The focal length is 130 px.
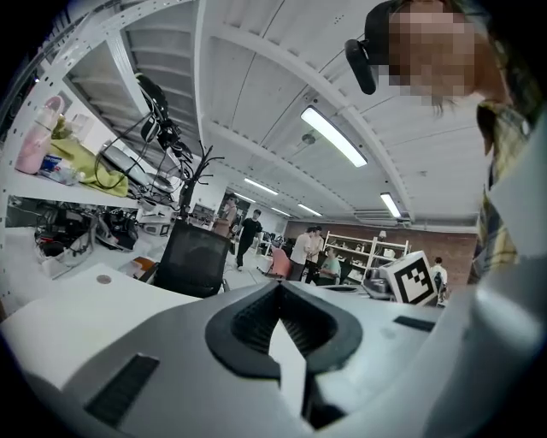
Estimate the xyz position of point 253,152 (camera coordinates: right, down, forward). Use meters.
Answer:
(-0.503, -1.501, 2.750)

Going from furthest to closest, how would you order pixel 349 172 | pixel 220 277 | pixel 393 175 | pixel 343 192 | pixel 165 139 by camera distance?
1. pixel 343 192
2. pixel 349 172
3. pixel 393 175
4. pixel 220 277
5. pixel 165 139

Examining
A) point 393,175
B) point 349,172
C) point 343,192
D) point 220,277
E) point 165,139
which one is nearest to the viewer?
point 165,139

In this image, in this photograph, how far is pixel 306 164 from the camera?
286.7cm

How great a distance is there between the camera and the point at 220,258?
0.986m

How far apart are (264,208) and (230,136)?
289.3cm

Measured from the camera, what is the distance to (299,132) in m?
1.977

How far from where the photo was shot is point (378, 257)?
325.7 centimetres

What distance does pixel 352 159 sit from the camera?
65.90 inches

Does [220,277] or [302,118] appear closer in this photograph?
[220,277]

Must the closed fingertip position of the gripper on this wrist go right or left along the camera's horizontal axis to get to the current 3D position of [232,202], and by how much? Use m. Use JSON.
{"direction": "left", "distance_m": 0.835}

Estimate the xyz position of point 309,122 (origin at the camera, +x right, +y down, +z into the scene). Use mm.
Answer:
(424, -1178, 1355)

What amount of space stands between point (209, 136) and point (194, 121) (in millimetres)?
2232

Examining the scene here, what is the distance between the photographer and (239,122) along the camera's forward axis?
2133 millimetres

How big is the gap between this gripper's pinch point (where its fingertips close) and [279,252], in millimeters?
2961

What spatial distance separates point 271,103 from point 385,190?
297.9 centimetres

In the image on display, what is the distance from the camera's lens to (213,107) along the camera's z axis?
5.954ft

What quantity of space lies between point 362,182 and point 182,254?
3450mm

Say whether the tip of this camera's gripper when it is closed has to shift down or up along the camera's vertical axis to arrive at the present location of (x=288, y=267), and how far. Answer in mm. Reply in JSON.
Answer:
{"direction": "down", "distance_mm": 1074}

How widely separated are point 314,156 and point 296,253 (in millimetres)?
2084

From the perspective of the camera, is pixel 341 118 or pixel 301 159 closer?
pixel 341 118

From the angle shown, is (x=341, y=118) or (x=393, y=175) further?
(x=393, y=175)

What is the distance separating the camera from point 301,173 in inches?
124.50

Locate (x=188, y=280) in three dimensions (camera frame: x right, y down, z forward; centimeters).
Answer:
(-64.7, 46.2, 80.2)

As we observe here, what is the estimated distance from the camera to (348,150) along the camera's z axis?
1.544 m

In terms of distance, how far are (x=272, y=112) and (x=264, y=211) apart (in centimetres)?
351.3

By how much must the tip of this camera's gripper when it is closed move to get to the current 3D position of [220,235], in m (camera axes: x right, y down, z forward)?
(-0.483, 0.097, 0.944)
